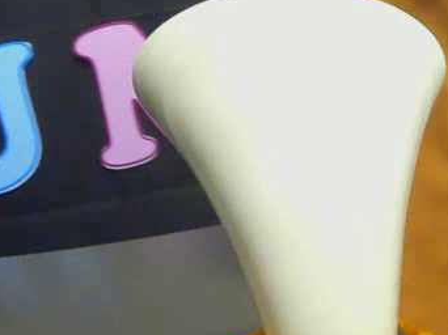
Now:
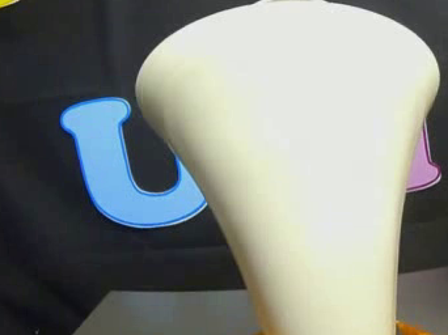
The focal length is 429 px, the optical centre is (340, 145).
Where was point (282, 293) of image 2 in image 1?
moved
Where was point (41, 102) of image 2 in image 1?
out of view
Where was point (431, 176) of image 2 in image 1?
hidden
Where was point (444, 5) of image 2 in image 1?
out of view
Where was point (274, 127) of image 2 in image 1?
moved
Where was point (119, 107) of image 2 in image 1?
out of view
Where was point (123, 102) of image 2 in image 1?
out of view
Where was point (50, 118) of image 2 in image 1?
out of view
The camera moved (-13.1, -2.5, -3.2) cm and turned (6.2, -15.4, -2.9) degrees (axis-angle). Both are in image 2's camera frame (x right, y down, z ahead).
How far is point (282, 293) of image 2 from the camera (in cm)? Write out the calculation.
In image 1: it moved, so can't triangulate
Depth by eye ≈ 10.2 cm
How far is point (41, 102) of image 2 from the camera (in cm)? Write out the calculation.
In image 1: out of view, so can't triangulate
Depth by eye ≈ 71.2 cm
